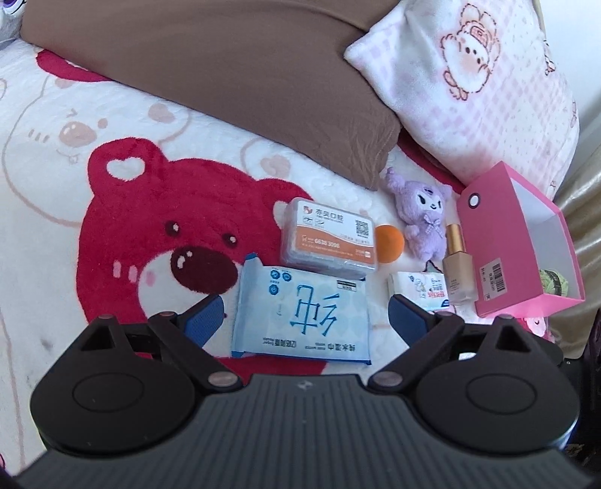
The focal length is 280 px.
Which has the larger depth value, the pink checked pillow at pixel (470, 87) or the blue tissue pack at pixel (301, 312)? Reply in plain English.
Of the pink checked pillow at pixel (470, 87) and the blue tissue pack at pixel (301, 312), the more remote from the camera is the pink checked pillow.

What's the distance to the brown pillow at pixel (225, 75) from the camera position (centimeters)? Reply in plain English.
Relative to the camera, the brown pillow at pixel (225, 75) sits at a depth of 24.9 centimeters.

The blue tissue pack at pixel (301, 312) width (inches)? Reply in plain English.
The span of the blue tissue pack at pixel (301, 312) from edge to edge is 2.7 inches.

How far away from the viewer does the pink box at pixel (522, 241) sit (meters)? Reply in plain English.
The pink box at pixel (522, 241) appears at a camera distance of 0.273 meters.

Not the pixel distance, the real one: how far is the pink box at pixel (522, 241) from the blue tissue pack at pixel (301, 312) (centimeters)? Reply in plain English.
A string stretched from the pink box at pixel (522, 241) to the blue tissue pack at pixel (301, 312) would measure 28.8 centimeters.

